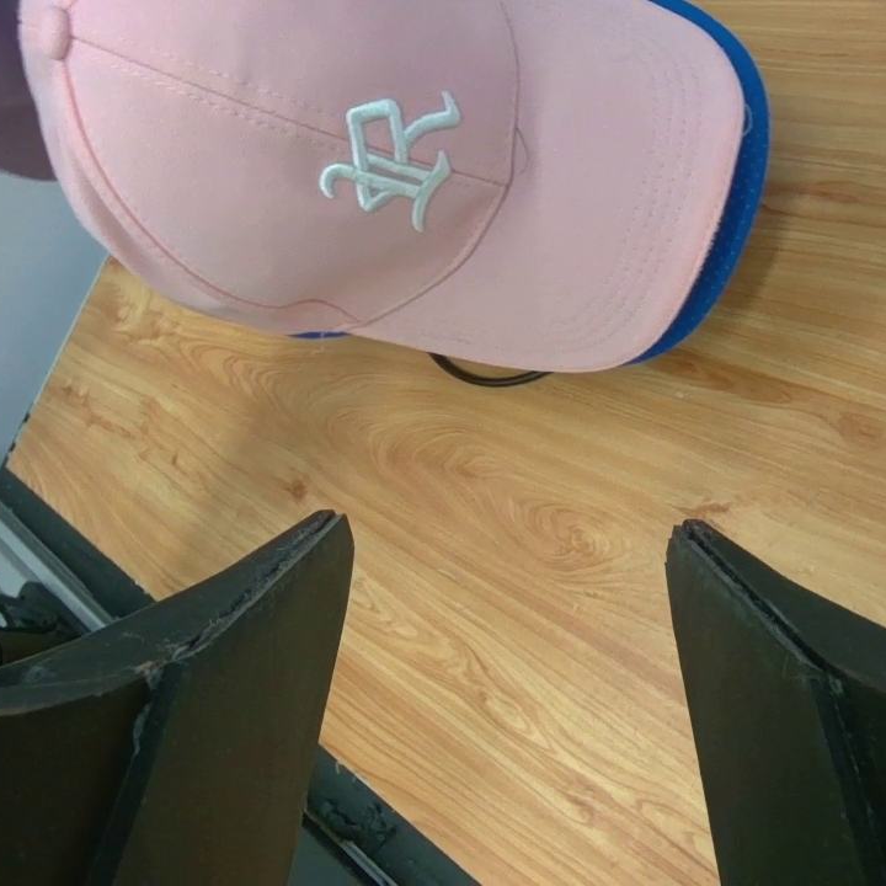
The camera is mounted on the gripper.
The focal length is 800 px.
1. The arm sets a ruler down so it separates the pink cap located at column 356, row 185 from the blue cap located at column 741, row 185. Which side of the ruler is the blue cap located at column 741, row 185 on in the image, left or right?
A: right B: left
A
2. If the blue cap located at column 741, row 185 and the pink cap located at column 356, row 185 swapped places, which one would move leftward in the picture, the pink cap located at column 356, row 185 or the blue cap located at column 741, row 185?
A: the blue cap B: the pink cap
A
